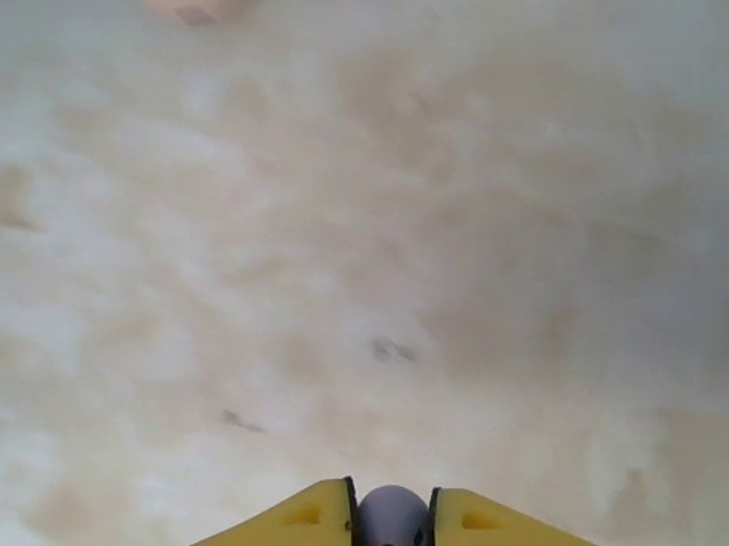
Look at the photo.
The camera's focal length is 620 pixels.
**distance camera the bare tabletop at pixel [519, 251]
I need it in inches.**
6.6 in.

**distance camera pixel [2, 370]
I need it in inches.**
8.8 in.

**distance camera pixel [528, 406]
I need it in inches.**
6.4 in.

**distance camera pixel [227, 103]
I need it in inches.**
7.9 in.

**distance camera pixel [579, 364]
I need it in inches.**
6.3 in.

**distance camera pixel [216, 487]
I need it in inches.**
7.6 in.

